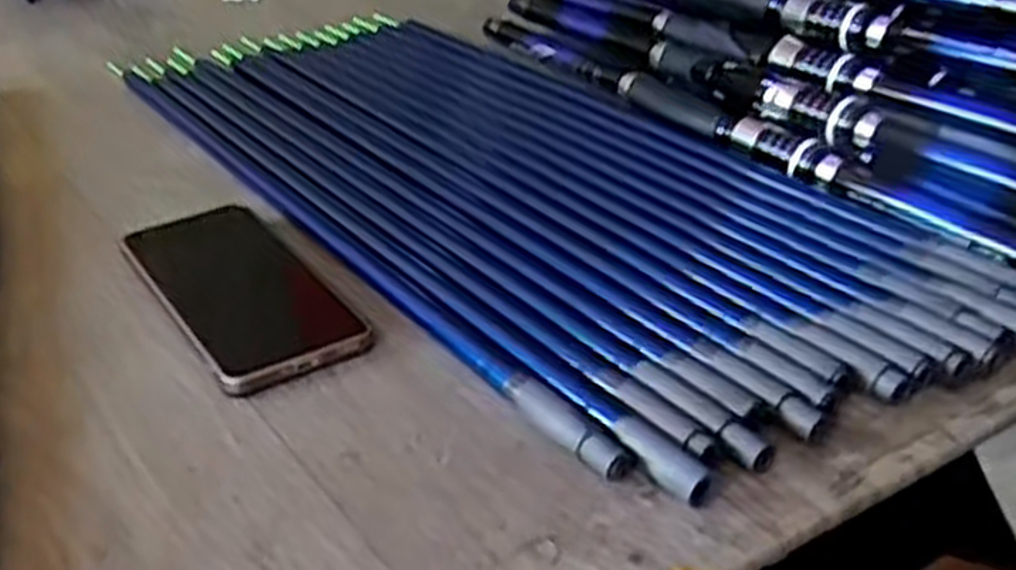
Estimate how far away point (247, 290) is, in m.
0.546
